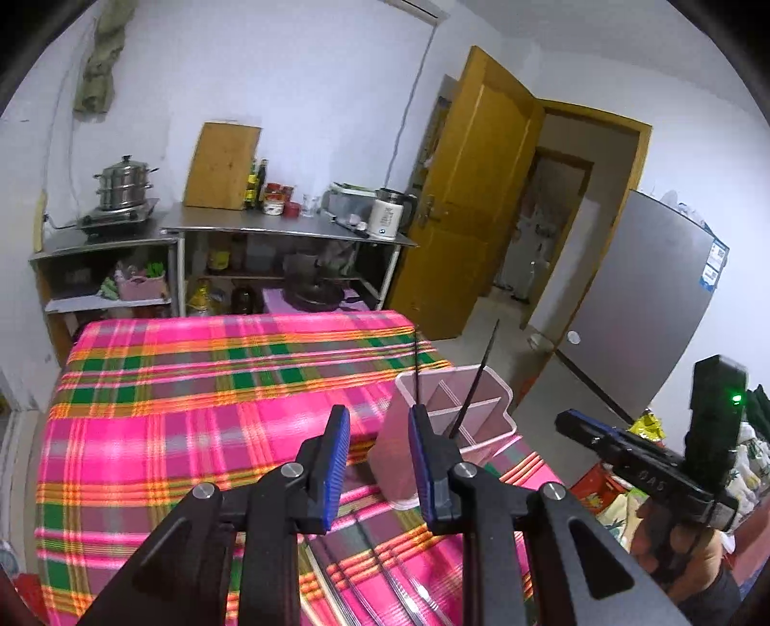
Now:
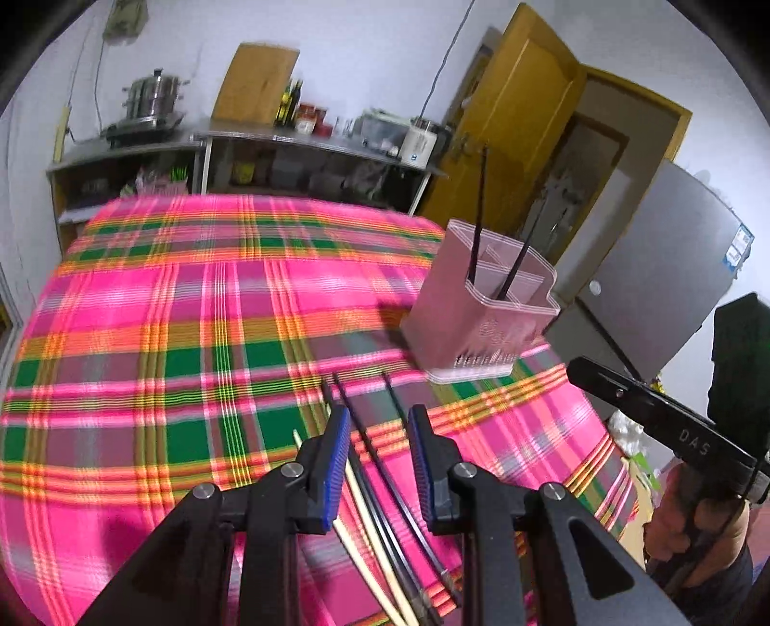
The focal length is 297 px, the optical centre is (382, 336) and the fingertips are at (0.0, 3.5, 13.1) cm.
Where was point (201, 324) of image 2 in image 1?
[193, 479]
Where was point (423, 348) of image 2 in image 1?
[388, 480]
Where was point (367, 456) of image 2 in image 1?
[342, 583]
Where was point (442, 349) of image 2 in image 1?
[406, 477]
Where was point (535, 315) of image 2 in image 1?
[489, 445]
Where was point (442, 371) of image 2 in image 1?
[406, 499]
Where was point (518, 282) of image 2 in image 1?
[471, 411]
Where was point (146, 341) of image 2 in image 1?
[151, 495]
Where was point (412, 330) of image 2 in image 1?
[377, 462]
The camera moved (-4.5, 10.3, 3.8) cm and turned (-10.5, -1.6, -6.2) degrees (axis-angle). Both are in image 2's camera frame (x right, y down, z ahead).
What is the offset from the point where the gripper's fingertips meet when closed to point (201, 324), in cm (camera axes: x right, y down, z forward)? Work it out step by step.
In image 1: (193, 479)
Lens distortion: too large to triangulate
Depth ≈ 25.6 cm
Right of the camera ≈ -18.0 cm
Down from the camera ≈ -1.2 cm
Offset = (right, down, depth) − fingertips = (-18.0, -1.2, 25.6) − (0.0, 3.5, 13.1) = (-18.0, -4.7, 12.5) cm
Between the fingers? no
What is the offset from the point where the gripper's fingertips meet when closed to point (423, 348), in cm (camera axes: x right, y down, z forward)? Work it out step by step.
In image 1: (388, 480)
Lens distortion: too large to triangulate
Depth ≈ 32.6 cm
Right of the camera = (x − centre x) × depth / focal length = (423 − 382) × 32.6 / 297 = 4.5 cm
Down from the camera = (y − centre y) × depth / focal length = (348 − 336) × 32.6 / 297 = 1.3 cm
Offset = (right, down, depth) − fingertips = (4.5, 1.3, 32.6) − (0.0, 3.5, 13.1) = (4.5, -2.2, 19.5) cm
Between the fingers? no
